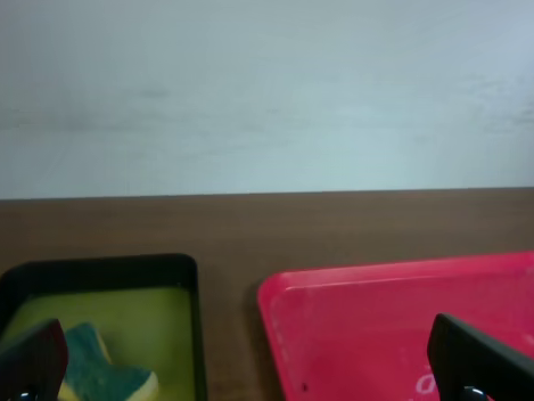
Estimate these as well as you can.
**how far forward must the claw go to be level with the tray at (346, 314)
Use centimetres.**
21.9

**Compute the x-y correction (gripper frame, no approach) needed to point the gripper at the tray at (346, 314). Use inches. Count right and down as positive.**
(3.9, 7.6)

